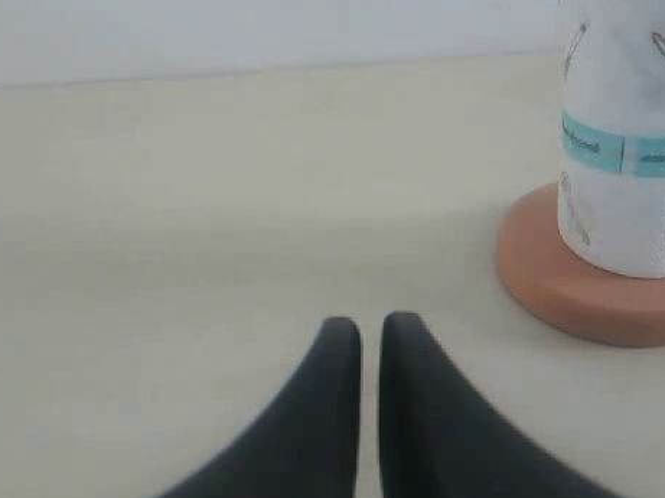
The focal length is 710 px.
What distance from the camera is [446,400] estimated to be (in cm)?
8.7

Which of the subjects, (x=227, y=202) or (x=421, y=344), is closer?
(x=421, y=344)

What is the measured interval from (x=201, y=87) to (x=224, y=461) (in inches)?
24.39

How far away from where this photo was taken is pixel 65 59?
26.55 inches

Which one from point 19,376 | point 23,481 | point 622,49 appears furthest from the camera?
point 19,376

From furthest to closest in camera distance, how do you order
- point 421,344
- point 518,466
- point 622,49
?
point 622,49, point 421,344, point 518,466

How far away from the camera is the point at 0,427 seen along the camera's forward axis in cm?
35.3

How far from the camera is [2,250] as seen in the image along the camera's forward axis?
0.473m

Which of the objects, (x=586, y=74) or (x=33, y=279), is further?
(x=33, y=279)

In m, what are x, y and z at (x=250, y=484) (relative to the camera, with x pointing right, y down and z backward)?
(-0.008, 0.022, -0.069)

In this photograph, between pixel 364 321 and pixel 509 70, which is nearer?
pixel 364 321

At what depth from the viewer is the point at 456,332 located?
367 mm

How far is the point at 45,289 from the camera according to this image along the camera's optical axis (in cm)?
43.5

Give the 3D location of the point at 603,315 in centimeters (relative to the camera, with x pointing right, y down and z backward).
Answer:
(13.1, 3.2, -34.1)

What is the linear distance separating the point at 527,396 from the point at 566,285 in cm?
6.3

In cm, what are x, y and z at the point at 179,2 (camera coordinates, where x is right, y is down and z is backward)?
(-13.6, -22.0, -63.3)

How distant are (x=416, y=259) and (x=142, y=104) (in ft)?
1.113

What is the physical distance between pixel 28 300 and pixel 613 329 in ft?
1.064

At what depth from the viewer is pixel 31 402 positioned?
364 millimetres

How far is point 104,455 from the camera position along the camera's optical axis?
0.332 meters

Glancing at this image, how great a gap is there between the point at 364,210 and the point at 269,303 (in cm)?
10.2

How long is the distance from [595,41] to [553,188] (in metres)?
0.155

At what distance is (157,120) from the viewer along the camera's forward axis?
23.96 inches
